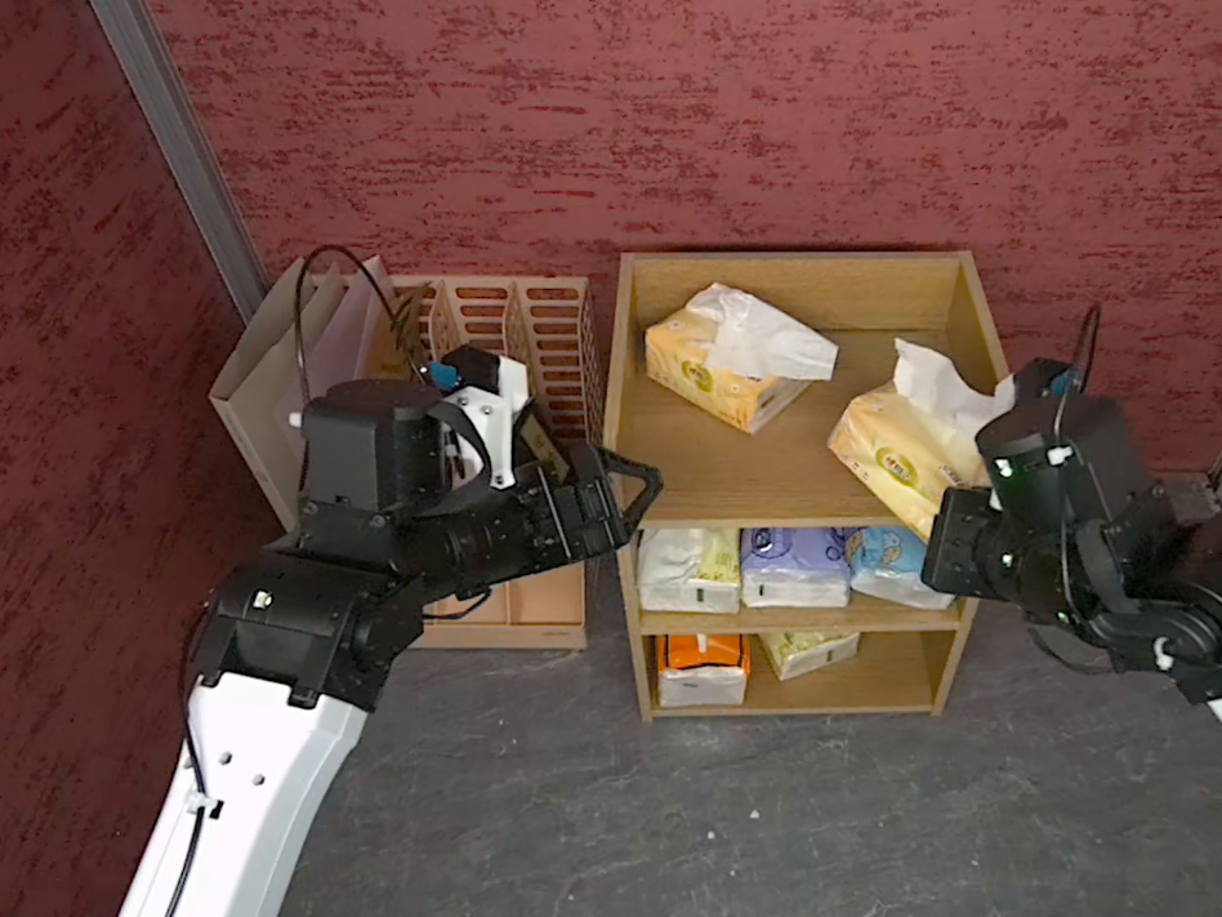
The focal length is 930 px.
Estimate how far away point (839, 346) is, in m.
0.78
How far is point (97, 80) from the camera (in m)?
0.81
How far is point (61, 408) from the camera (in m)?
0.77
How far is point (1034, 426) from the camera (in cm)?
45.5
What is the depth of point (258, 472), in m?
0.94
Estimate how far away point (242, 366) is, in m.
0.90
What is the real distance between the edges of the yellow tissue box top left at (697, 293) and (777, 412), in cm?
13.2
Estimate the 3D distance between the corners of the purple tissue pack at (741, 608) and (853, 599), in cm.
10.5
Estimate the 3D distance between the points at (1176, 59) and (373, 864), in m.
1.07
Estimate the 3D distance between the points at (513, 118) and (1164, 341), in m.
0.78
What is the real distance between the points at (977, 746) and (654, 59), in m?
0.75
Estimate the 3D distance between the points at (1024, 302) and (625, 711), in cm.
64.4
